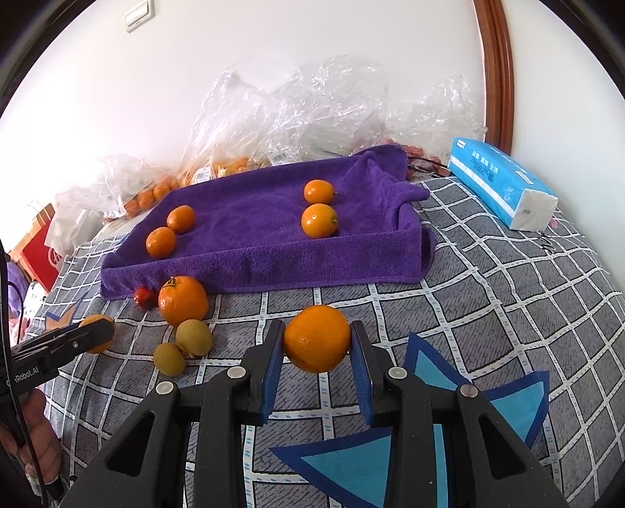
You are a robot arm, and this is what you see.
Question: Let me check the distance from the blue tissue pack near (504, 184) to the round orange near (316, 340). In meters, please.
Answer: 0.260 m

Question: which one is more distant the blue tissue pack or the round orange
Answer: the blue tissue pack

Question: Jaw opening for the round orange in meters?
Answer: 0.032 m

